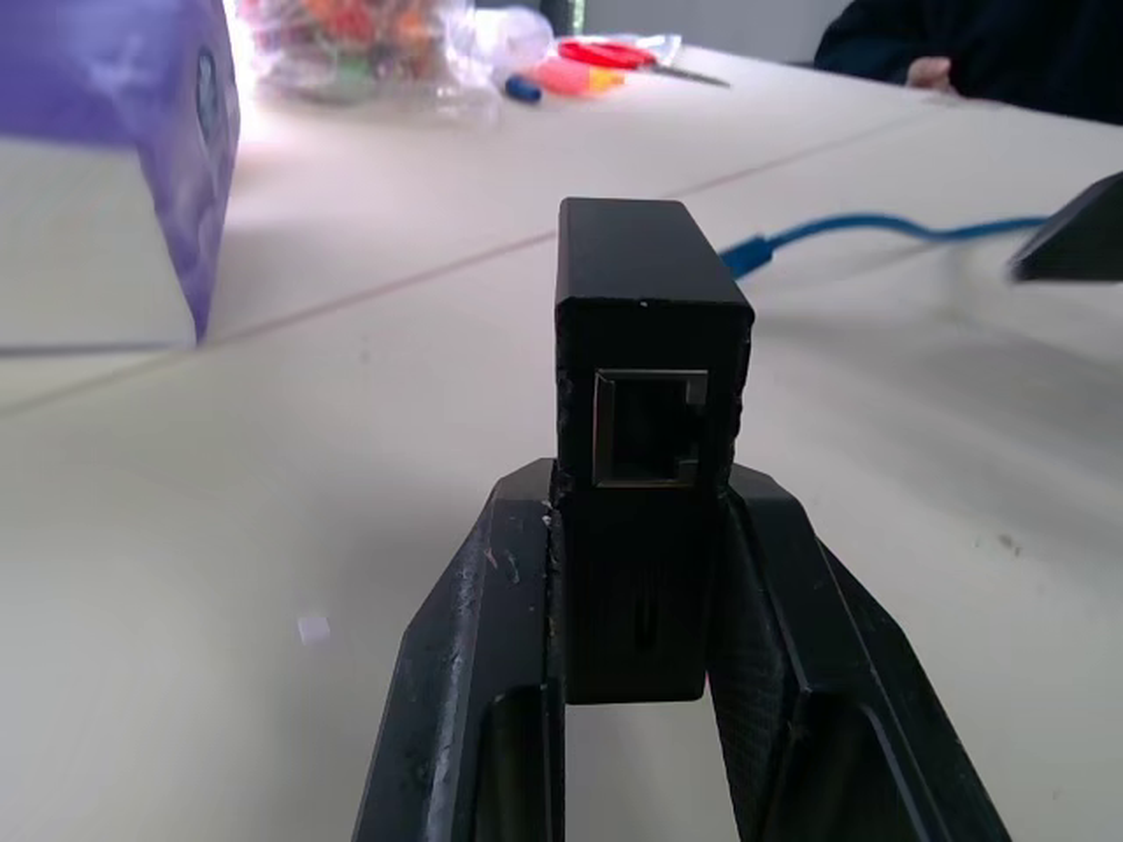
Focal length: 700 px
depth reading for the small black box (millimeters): 74
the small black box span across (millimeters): 19
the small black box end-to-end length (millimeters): 66
